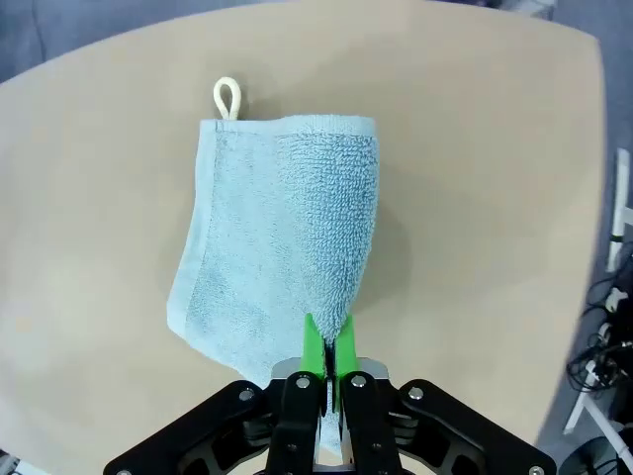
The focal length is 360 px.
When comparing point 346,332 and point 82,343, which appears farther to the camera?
point 82,343

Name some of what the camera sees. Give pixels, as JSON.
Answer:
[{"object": "light blue-grey towel", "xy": [268, 237]}]

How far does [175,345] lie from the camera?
0.985ft

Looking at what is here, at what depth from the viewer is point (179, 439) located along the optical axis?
0.260 feet

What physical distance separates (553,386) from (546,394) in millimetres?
11

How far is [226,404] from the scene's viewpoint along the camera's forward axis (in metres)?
0.094

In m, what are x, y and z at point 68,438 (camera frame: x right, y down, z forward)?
(-0.355, 0.277, 0.367)

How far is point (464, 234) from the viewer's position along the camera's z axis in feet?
0.841

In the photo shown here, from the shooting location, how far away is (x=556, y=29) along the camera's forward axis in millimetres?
205

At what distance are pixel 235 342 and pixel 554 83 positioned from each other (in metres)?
0.306

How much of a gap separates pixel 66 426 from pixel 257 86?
19.10 inches

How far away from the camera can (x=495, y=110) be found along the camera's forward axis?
22.9cm

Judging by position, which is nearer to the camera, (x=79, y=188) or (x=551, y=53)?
(x=551, y=53)

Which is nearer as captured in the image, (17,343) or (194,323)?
(194,323)

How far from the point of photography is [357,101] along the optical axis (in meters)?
0.236

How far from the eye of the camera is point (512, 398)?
0.296 meters

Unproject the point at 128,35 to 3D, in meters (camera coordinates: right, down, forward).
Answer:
(-0.156, -0.173, 0.230)

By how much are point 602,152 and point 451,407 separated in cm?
27.9
